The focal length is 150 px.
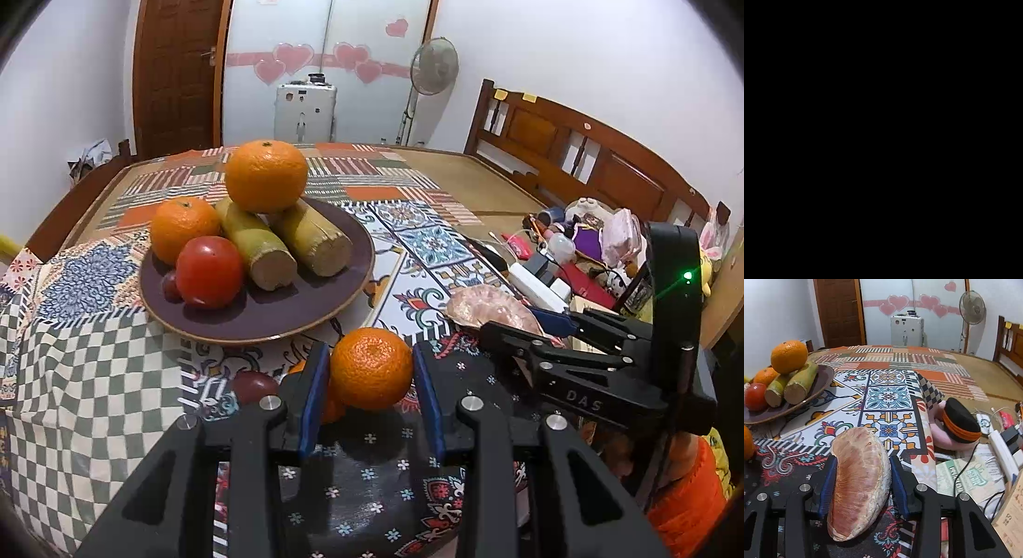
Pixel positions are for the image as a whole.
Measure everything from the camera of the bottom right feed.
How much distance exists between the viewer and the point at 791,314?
1464 millimetres

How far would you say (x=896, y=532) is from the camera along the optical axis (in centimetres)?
8.3

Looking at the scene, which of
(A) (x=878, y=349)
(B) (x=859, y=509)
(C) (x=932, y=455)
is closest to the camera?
(B) (x=859, y=509)

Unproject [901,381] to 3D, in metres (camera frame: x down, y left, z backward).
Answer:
(-0.064, -0.033, -0.252)

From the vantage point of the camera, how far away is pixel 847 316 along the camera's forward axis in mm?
2133

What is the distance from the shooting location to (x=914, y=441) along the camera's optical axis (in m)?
0.150

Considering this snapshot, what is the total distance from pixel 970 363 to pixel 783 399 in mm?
1225

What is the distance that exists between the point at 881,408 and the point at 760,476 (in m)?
0.169

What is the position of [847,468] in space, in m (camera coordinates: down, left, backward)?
(0.039, 0.027, -0.105)

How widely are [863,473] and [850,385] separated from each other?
184 millimetres

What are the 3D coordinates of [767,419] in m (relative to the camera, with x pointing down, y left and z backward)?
(0.000, 0.140, -0.139)

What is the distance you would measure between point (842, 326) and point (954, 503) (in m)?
2.898

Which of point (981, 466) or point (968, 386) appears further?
point (968, 386)

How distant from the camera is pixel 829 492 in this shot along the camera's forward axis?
3.01 inches

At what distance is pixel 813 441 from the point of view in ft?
0.492

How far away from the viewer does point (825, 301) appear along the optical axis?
191.3cm

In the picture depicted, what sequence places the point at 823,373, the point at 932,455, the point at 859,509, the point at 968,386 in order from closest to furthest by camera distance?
the point at 859,509 → the point at 932,455 → the point at 823,373 → the point at 968,386

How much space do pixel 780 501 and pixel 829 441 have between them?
0.096m

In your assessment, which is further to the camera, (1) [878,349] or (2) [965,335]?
(2) [965,335]

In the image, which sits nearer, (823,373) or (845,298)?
(823,373)

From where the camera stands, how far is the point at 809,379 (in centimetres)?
20.1

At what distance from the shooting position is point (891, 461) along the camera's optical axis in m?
0.107

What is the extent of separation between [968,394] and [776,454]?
0.714 m
